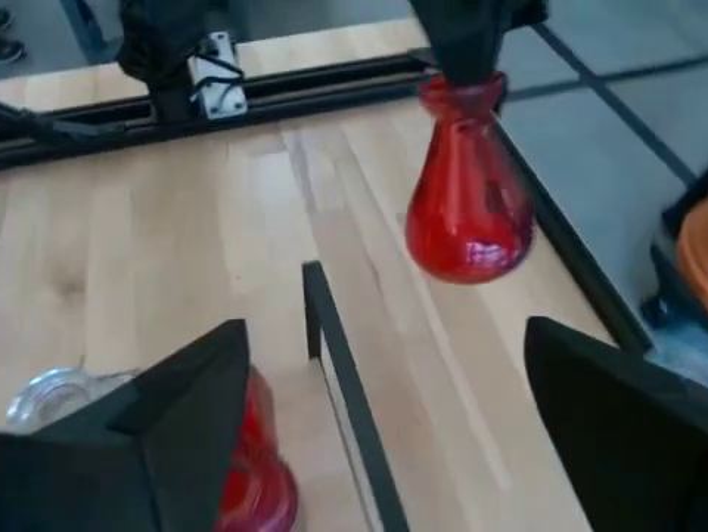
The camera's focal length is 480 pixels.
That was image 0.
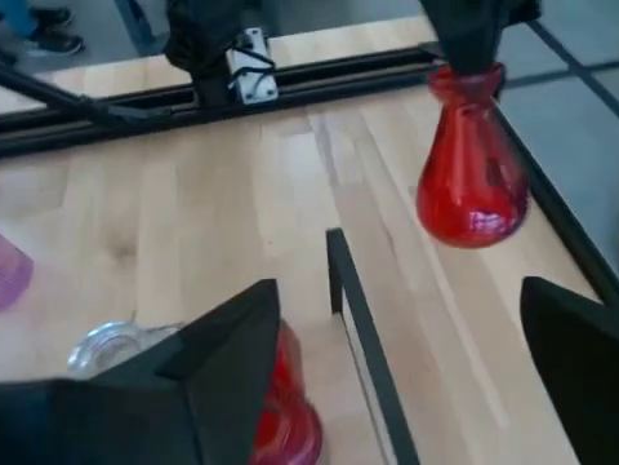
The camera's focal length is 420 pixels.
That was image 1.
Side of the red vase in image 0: right.
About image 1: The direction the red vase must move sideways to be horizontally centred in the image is left.
